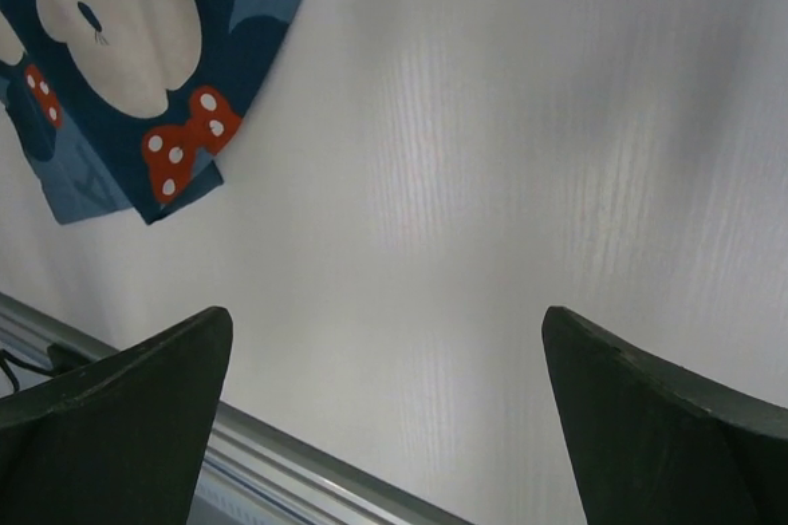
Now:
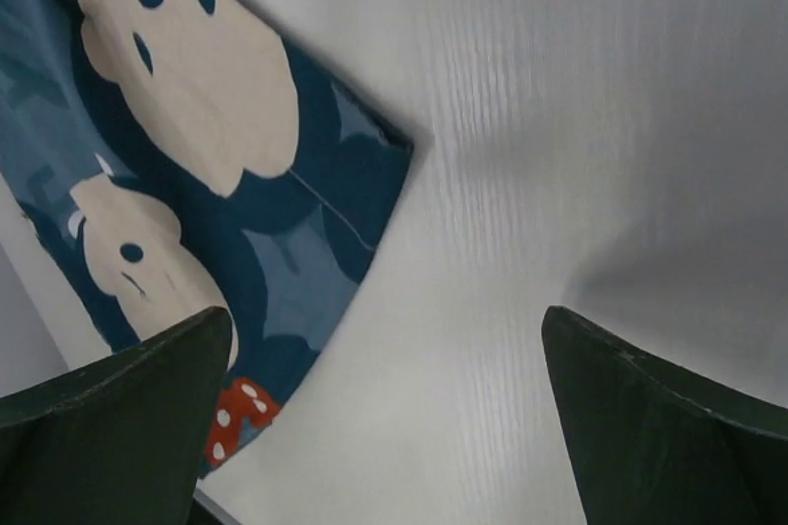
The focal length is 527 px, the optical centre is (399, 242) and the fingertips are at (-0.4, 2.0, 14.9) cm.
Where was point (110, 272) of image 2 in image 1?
[63, 13]
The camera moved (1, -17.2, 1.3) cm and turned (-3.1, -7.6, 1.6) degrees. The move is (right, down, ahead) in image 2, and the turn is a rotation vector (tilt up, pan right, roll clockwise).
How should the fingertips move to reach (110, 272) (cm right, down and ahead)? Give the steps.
Match in image 1: (63, 13)
Lens distortion: small
Corrected for the turn = (63, 13) rotated by (3.1, 7.6, -1.6) degrees = (142, 5)
Shift in y = 5 - 272 = -267 px
Pixels from centre = 5 - 242 = -237 px
Depth = (focal length * move down - pixels from centre * move ahead) / shift = (527 * (-17.2) - (-237) * 1.3) / (-267) = (-9064.4 - (-308.1)) / (-267) = -8756.3 / (-267) = 32.8 cm
Right of the camera ≈ -18.2 cm
Down from the camera ≈ 1.9 cm
From the fingertips = (right, down, depth) - fingertips = (-18.2, 1.9, 32.8) - (-0.4, 2.0, 14.9) = (-17.8, -0.1, 17.9) cm
Would the fingertips close on that exact spot? no
